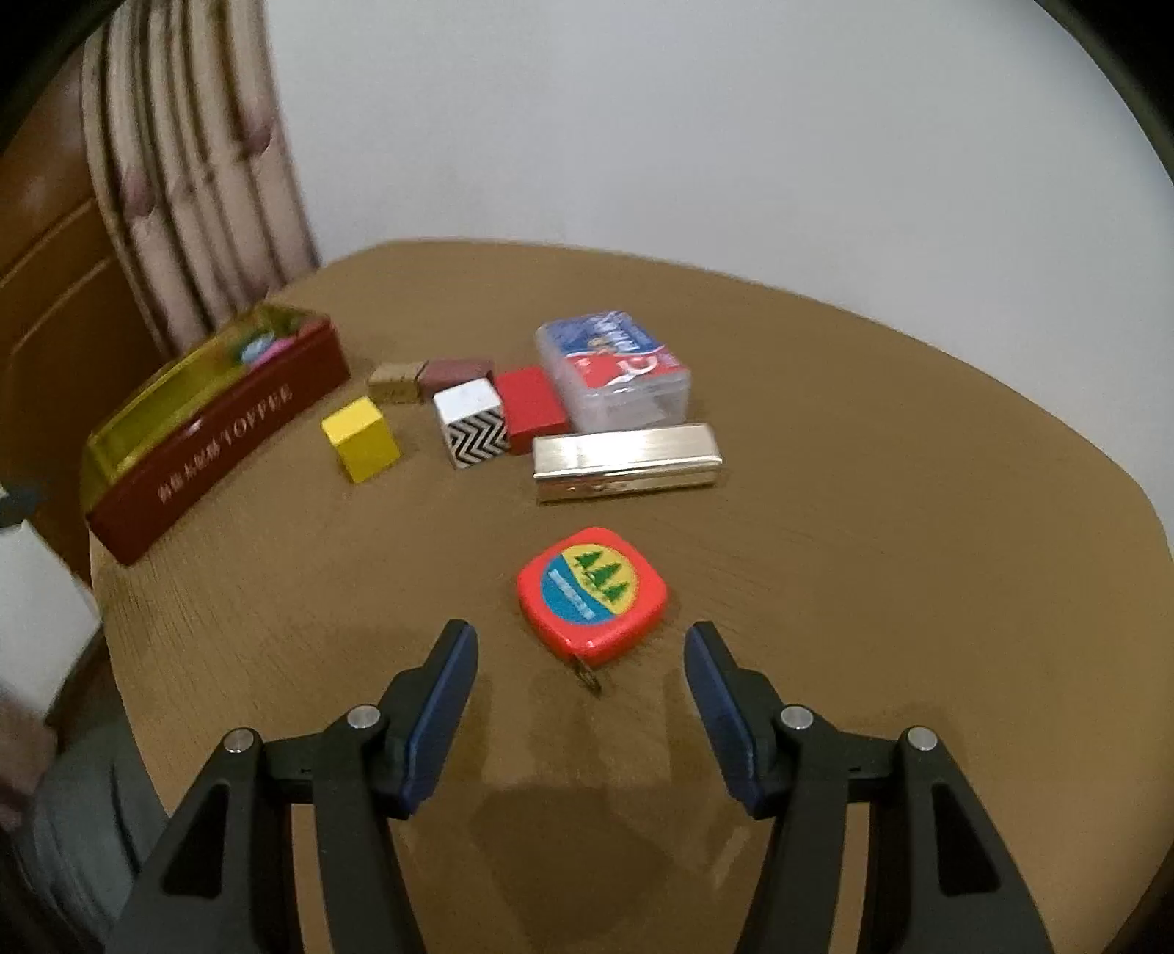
Input: Would the white cube at 470,412 make it through a 0.6 inches-wide passage? Answer in JSON.
Output: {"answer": false}
Input: Camera-to-yellow cube at 360,435 range (inches)? Answer in JSON.
Output: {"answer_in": 8.5}
Input: Estimate how far from the lens the white cube at 470,412 is. I need it in inches. Answer in JSON.
Output: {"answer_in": 8.4}
